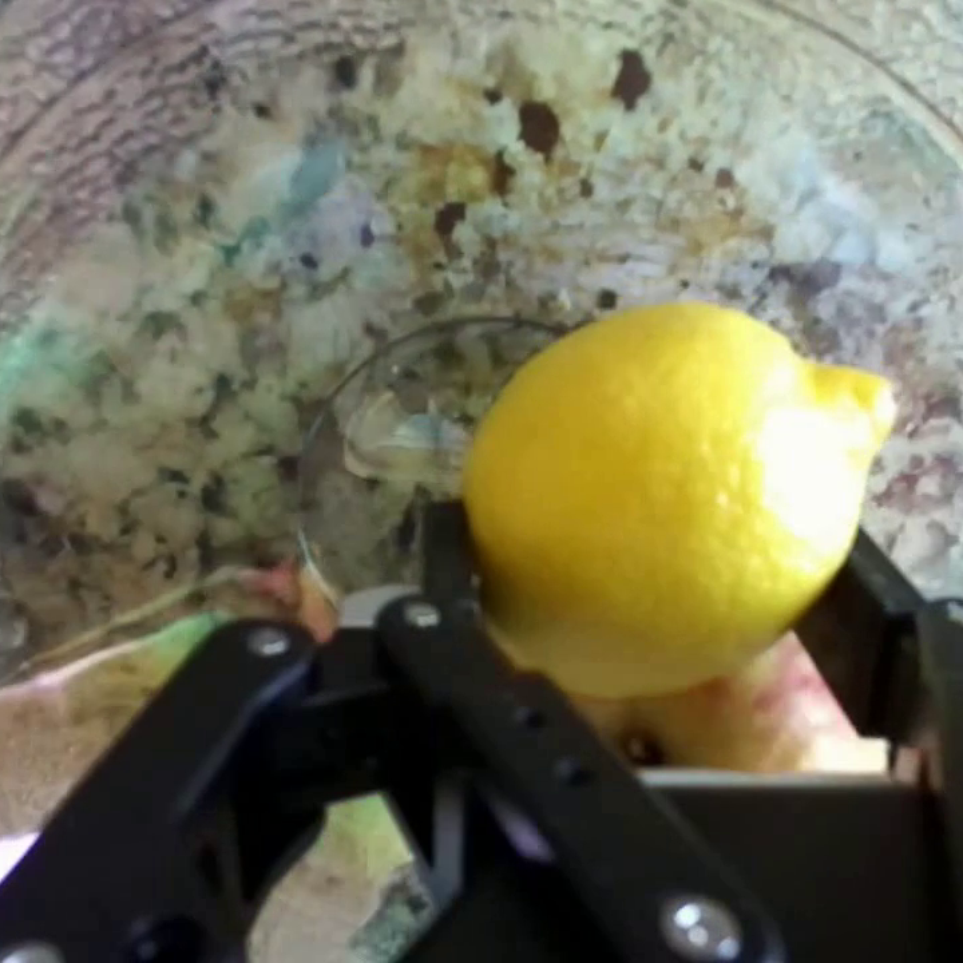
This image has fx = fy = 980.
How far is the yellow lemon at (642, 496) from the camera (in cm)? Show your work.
Physical span ≈ 5.8 cm
Opposite edges: (480, 422), (828, 581)
Apparent span = √((828 − 480)² + (581 − 422)²) = 383 px
Depth = focal length × physical span ÷ apparent span = 980 × 5.8 ÷ 383 = 14.8 cm
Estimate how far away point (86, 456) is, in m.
0.223
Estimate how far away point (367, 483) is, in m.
0.232
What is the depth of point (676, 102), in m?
0.207
